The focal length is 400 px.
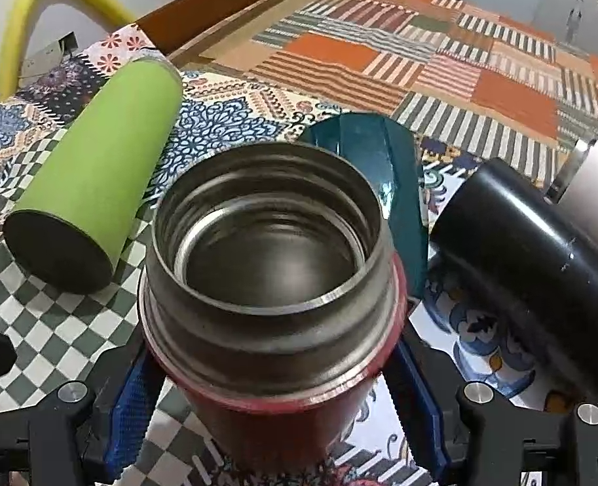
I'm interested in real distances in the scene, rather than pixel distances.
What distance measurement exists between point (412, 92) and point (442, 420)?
2.246 ft

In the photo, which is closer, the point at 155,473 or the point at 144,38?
the point at 155,473

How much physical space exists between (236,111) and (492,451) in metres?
0.305

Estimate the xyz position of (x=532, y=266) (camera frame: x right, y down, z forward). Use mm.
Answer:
(102, 12, 157)

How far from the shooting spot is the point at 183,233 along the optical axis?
3.59 inches

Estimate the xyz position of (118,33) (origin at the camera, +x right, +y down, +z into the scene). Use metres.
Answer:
(-0.315, -0.367, 0.594)

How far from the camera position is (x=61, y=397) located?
0.069 metres

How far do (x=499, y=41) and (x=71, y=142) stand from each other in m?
1.023

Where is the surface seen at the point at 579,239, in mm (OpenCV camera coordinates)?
(128, 1, 152)

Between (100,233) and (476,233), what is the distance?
0.572 feet

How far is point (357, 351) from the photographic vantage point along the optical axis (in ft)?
0.248

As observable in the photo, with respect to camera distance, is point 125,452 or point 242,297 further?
point 242,297

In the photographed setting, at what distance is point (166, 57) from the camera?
28.45 inches

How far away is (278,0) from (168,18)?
1.268 ft

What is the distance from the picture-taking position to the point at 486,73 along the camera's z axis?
0.730 metres

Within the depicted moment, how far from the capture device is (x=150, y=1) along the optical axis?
1.284 metres

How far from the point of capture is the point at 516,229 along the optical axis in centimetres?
16.2

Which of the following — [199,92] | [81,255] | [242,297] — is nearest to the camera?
[242,297]

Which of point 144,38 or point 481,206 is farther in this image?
point 144,38

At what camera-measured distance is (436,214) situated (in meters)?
0.246

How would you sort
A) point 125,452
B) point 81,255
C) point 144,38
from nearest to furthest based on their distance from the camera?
point 125,452 → point 81,255 → point 144,38

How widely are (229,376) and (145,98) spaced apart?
21.9cm

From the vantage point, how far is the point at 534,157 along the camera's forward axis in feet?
1.870
